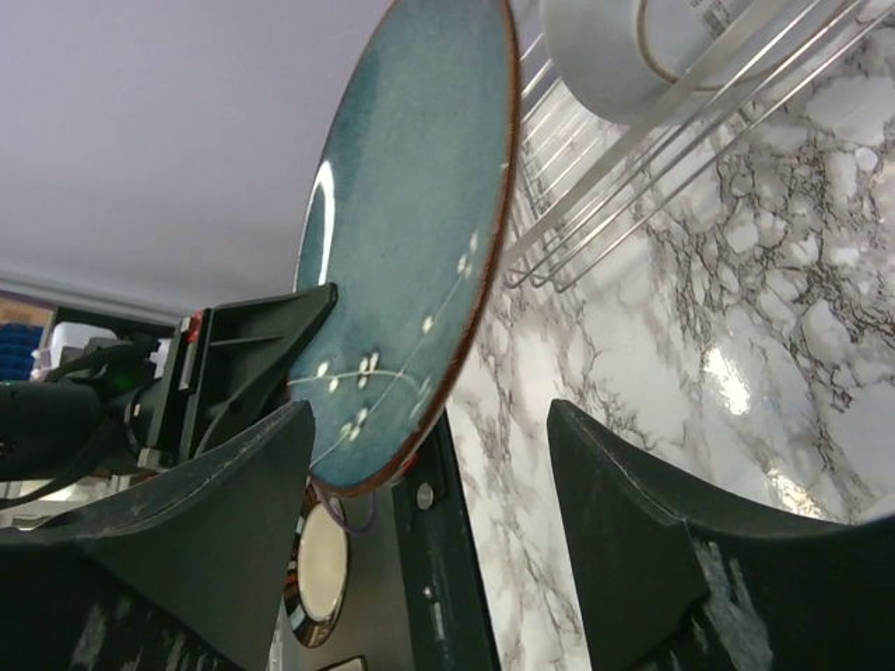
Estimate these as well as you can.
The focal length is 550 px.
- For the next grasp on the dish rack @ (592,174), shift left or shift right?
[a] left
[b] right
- b
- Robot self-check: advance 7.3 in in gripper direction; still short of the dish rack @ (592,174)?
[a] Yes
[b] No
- a
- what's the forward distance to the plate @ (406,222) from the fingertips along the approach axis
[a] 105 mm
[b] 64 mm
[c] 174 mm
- a
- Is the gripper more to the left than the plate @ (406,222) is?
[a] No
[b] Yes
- a
